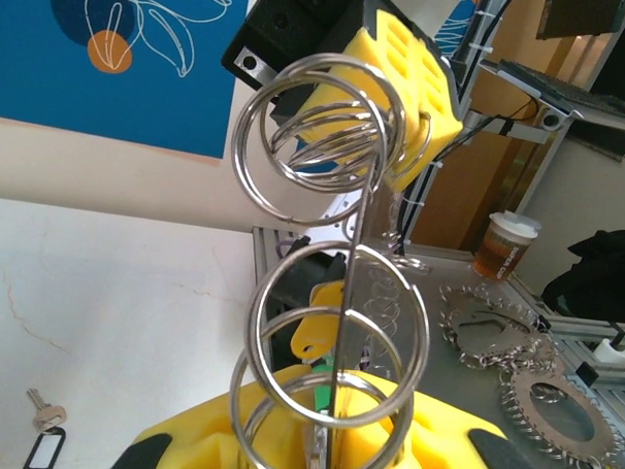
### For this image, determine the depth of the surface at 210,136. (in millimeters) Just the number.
692

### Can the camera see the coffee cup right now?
yep

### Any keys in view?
yep

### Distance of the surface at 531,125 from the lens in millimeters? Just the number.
764

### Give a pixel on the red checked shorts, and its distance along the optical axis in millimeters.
not in this picture

